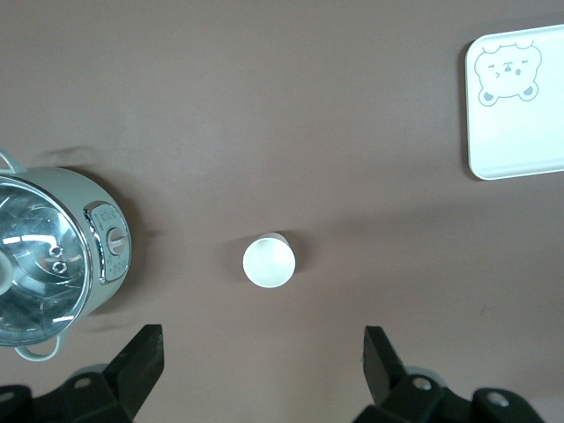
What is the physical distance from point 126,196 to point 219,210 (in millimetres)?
159

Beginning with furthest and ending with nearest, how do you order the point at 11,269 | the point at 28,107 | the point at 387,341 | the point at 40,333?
the point at 28,107, the point at 40,333, the point at 11,269, the point at 387,341

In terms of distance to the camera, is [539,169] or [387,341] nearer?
[387,341]

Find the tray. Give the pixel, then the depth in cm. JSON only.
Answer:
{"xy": [520, 132], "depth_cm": 54.5}

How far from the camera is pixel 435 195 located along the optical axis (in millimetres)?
566

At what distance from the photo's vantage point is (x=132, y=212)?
0.577 metres

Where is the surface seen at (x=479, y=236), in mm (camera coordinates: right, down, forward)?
(332, 36, 577)

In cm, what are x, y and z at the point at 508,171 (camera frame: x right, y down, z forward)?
(36.5, -7.2, 55.2)

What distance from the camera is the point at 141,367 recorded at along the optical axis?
0.130 metres

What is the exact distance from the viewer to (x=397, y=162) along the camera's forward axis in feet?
1.830

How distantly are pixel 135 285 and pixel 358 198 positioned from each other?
1.365ft

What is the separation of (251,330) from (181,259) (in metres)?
0.179

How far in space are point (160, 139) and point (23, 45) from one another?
0.254 metres

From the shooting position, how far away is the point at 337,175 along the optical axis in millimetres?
563

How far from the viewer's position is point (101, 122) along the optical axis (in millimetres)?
552

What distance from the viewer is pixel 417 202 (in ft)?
1.866

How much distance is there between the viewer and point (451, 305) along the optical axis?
599 millimetres

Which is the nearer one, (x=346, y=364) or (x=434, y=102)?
(x=434, y=102)
